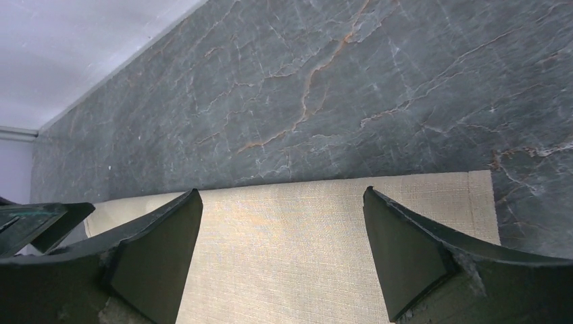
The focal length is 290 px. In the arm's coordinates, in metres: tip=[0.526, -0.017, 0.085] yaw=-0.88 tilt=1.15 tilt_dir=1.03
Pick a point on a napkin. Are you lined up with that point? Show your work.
Napkin: at (304, 237)
Spot straight below the gripper: (343, 198)
Gap right in the image ≈ -0.034 m
Gap up in the image ≈ -0.029 m
Image right, in the arm's axes = (cos(yaw), sin(yaw)) = (cos(-0.88), sin(-0.88)) = (0.637, -0.771)
Image up, in the arm's axes = (-sin(yaw), cos(yaw)) = (0.771, 0.637)
Move = gap right × image right + gap up × image up = -0.034 × (0.637, -0.771) + (-0.029) × (0.771, 0.637) = (-0.044, 0.008) m
New position = tip + move = (0.526, -0.017) + (-0.044, 0.008) = (0.482, -0.009) m
Distance to move = √((-0.044)² + 0.008²) = 0.045 m
Lined up (within 0.02 m)? 0.045 ≥ 0.02, so no
